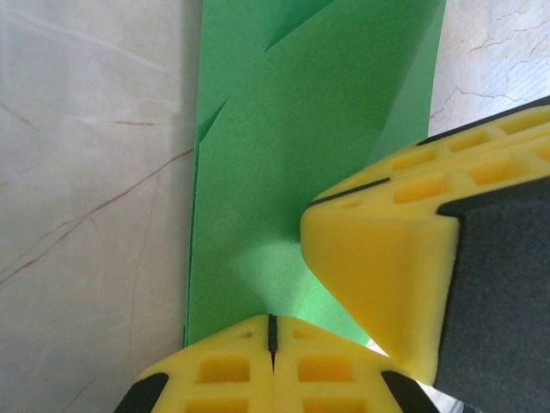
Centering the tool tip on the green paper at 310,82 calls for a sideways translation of 9 millimeters to the right.
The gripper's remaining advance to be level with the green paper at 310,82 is 18 millimeters.
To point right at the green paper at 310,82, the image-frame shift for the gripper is up.
